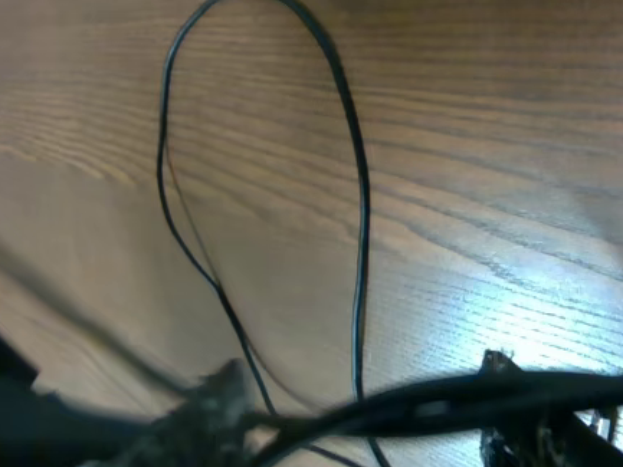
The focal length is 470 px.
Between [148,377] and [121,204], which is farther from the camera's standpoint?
[148,377]

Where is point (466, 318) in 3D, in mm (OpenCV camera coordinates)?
(85, 46, 247)

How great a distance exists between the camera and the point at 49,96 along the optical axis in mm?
528

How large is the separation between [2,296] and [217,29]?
682 mm

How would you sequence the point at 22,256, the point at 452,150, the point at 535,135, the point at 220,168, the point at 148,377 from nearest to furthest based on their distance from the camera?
the point at 535,135
the point at 452,150
the point at 220,168
the point at 148,377
the point at 22,256

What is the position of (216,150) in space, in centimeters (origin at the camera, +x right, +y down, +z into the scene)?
(-7.0, -6.3, 35.8)

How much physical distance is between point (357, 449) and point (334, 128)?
8.64 inches

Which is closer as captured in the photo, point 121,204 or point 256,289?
point 256,289

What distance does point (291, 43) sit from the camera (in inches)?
11.38

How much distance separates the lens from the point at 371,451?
0.316 m

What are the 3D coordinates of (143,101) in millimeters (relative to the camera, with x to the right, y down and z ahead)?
(-142, -113, 410)

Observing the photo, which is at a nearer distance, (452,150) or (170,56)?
(452,150)

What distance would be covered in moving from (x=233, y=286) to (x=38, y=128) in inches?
13.91

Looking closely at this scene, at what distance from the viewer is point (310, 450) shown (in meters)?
0.359

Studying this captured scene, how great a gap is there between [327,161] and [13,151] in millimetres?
521

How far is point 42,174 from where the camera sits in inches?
23.09

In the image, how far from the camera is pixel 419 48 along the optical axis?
0.234 m

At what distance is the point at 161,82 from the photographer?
0.387 meters

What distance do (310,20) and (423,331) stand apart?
194mm

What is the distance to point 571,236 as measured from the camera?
203mm

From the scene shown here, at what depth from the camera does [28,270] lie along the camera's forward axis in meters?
0.689

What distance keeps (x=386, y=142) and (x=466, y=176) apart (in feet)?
0.166

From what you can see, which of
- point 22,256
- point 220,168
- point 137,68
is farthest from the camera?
point 22,256
